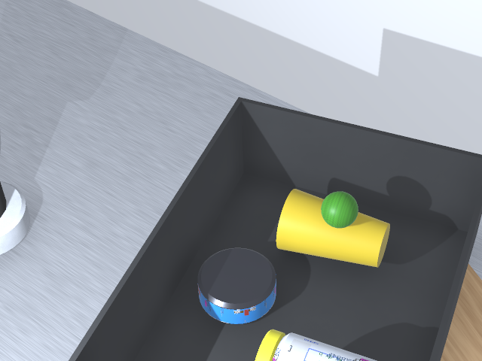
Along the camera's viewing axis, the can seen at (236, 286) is ninety-one centimetres out.
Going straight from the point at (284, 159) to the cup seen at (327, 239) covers fifteen centimetres.
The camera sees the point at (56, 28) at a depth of one hundred thirty-four centimetres.
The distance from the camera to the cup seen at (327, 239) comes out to ninety-four centimetres.
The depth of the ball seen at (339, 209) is ninety centimetres.
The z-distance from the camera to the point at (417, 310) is ninety-three centimetres.
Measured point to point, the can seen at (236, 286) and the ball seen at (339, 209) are fourteen centimetres apart.
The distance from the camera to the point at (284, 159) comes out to one hundred five centimetres.
